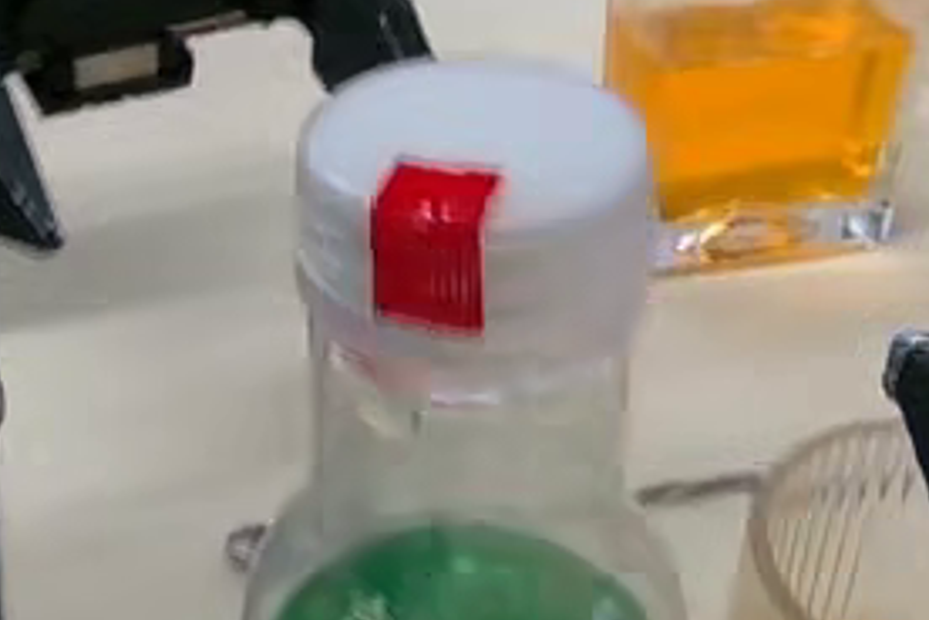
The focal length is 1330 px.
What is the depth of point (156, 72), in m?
0.311
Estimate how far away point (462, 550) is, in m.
0.161
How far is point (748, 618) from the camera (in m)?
0.229
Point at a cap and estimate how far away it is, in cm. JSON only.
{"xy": [476, 193], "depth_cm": 12.9}
